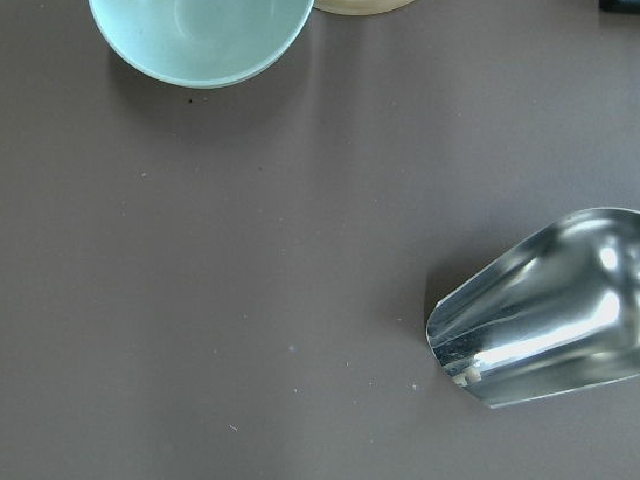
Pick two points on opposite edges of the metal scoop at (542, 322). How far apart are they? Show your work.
Physical span: about 9.7 cm
Endpoints: (525, 239), (558, 394)
Span in pixels = sqrt((558 - 525)^2 + (394 - 239)^2) = 158 px
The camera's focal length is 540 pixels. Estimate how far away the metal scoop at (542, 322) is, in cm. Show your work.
Distance = focal length * physical span / span in pixels = 540 * 9.7 / 158 = 33.2 cm
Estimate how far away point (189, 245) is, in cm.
35.9
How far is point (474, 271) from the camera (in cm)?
34.7
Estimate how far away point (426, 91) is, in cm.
35.4
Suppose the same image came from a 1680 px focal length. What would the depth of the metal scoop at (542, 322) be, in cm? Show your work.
Distance = focal length * physical span / span in pixels = 1680 * 9.7 / 158 = 103.1 cm
